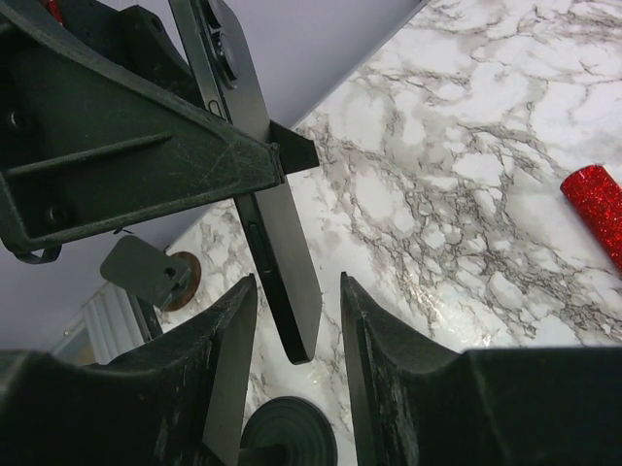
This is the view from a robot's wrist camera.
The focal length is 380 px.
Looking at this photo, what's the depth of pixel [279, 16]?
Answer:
52.1 cm.
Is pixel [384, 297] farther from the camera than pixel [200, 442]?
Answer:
Yes.
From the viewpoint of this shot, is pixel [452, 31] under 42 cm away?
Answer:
No.
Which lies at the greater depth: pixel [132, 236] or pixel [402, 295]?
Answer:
Pixel [132, 236].
